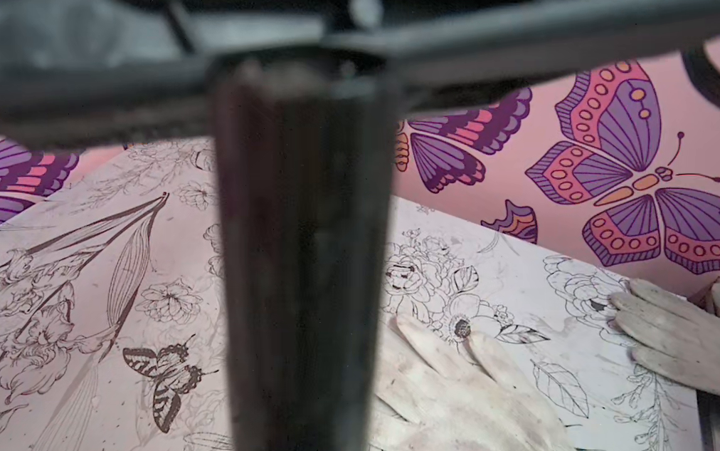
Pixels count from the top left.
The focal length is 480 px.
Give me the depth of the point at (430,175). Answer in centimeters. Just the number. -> 67.3
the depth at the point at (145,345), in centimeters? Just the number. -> 41.8
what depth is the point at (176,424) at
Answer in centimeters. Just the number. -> 36.6
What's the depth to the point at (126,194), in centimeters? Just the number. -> 57.7
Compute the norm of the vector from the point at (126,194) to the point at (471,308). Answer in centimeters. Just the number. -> 43.1
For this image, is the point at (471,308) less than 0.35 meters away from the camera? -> No
